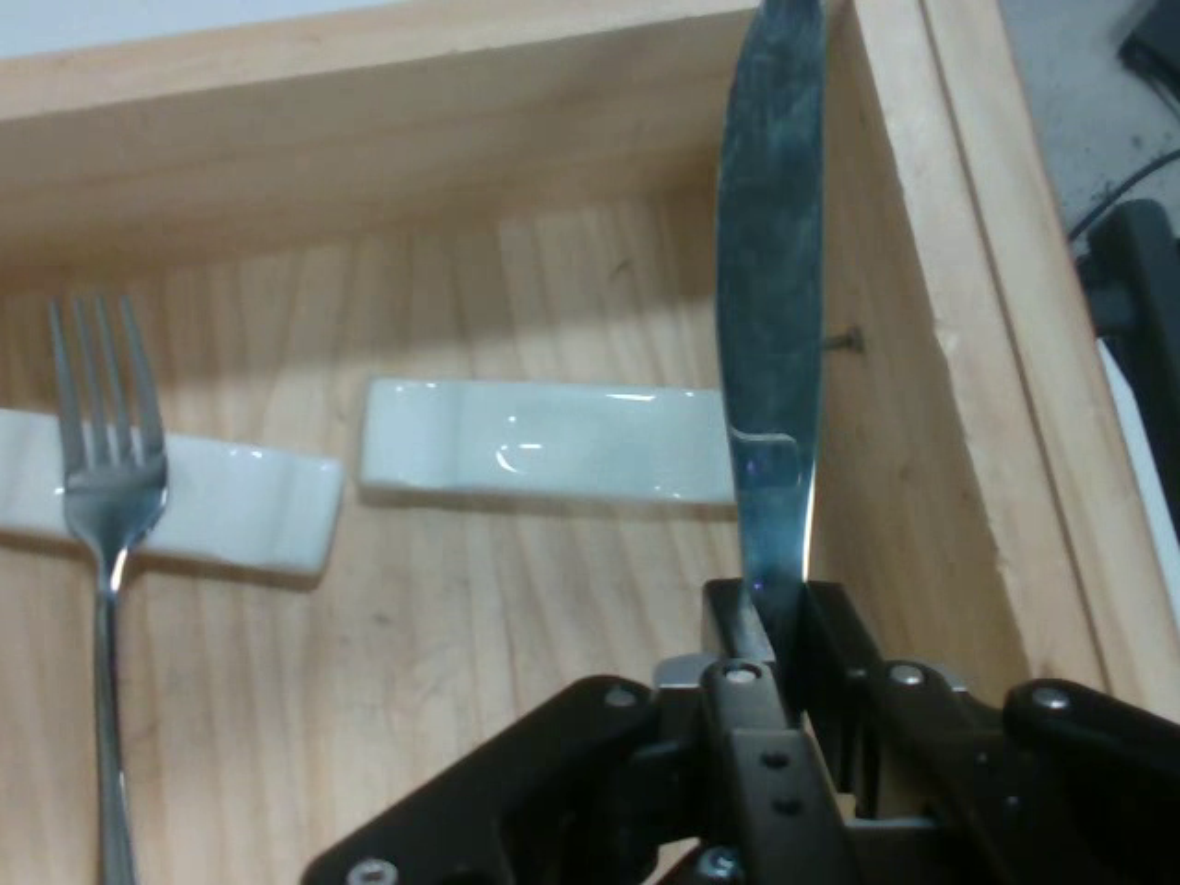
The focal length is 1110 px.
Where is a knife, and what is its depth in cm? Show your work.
Pixel: (771, 148)
Edge pixels: (718, 329), (822, 331)
Size in pixels = √((822 − 718)² + (331 − 329)²) = 104 px
Physical size ≈ 1.6 cm
Distance from the camera = focal length × physical size ÷ size in pixels = 1110 × 1.6 ÷ 104 = 17.1 cm
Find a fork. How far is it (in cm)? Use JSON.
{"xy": [117, 483], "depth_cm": 31.3}
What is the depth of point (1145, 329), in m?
0.299
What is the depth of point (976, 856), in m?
0.100
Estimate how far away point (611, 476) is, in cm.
32.4
